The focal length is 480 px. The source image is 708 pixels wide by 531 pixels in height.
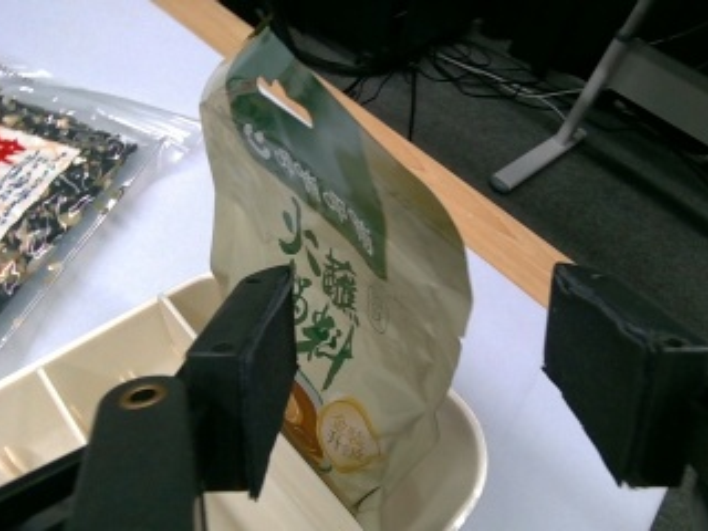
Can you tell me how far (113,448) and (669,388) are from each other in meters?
0.073

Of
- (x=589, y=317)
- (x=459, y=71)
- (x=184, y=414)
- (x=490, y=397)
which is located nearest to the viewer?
(x=184, y=414)

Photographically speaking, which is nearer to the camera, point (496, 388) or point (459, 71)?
point (496, 388)

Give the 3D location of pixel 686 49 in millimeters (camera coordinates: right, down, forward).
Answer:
(1052, -682, 1454)

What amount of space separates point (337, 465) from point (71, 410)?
0.113 metres

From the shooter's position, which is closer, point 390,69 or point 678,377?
point 678,377

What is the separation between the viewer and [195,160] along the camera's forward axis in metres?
0.335

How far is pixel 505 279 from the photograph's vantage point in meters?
0.318

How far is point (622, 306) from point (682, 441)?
22mm

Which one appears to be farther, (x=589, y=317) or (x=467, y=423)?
(x=467, y=423)

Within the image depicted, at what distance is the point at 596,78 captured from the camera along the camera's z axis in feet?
4.528

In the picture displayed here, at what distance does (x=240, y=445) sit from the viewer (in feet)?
0.230

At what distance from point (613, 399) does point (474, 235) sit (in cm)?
28.9

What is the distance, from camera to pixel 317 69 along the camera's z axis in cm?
163.1

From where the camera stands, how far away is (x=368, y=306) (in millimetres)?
136

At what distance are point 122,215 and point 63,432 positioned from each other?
135 millimetres

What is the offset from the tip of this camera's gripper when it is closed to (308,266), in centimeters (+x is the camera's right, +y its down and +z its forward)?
(-2.8, -0.6, 3.1)

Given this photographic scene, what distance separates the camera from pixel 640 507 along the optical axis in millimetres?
241

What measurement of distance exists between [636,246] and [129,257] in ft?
4.824

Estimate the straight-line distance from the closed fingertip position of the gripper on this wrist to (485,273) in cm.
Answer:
21.8

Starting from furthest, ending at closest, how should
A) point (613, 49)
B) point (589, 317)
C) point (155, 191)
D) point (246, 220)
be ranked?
1. point (613, 49)
2. point (155, 191)
3. point (246, 220)
4. point (589, 317)

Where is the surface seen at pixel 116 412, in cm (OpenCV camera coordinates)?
(-3.0, 1.9, 6.2)

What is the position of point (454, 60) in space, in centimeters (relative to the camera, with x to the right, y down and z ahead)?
(39.0, -79.0, 183.5)

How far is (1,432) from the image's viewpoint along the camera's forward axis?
18.6 centimetres

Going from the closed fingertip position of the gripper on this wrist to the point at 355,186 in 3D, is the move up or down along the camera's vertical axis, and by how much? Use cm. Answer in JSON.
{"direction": "up", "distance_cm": 2.7}

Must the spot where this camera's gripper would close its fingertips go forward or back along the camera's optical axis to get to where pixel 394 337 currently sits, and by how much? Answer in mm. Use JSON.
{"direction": "forward", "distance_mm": 23}

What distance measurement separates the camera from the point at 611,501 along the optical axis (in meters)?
0.240
